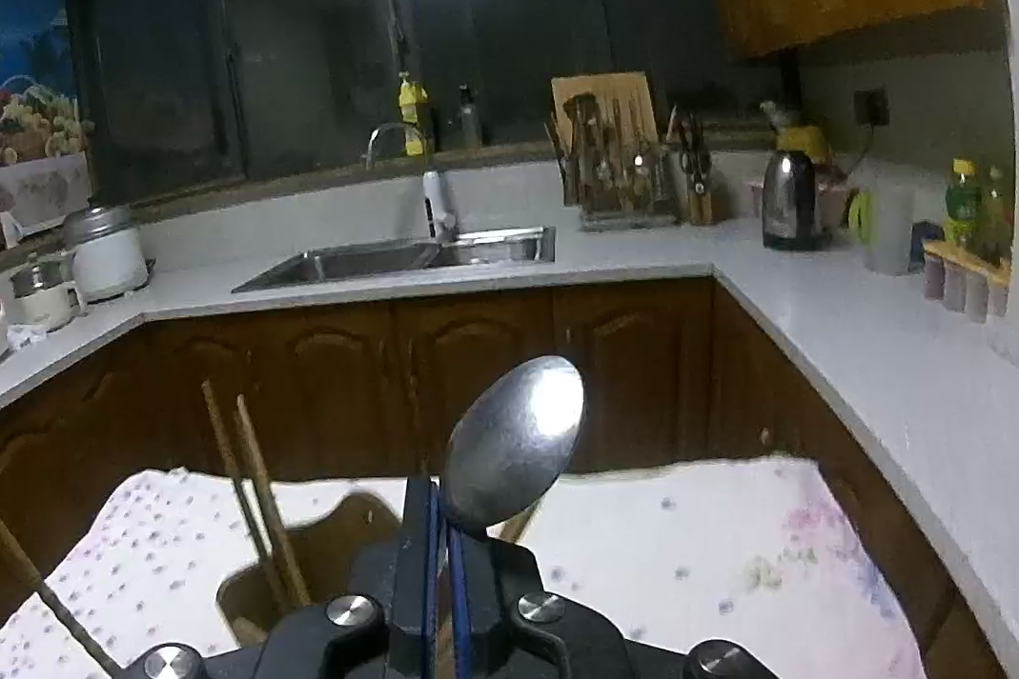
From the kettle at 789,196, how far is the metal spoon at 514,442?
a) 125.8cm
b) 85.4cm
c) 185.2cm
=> a
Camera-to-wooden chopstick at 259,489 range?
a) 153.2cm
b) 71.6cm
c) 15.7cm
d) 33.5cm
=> d
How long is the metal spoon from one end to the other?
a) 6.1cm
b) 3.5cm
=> b
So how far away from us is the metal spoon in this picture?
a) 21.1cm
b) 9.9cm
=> b
